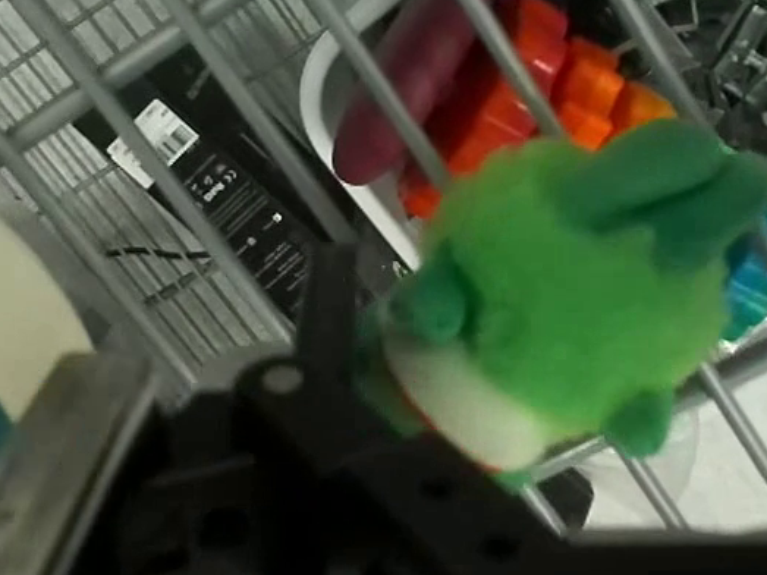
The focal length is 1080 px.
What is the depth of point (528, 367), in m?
0.159
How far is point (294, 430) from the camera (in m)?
0.109
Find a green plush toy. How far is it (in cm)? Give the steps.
Pixel: (540, 339)
Opposite edges: (431, 219), (708, 358)
Apparent size = √((708 − 431)² + (358 − 219)²) = 310 px
Actual size ≈ 4.7 cm
Depth = focal length × actual size / apparent size = 1080 × 4.7 / 310 = 16.4 cm
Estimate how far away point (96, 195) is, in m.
0.905
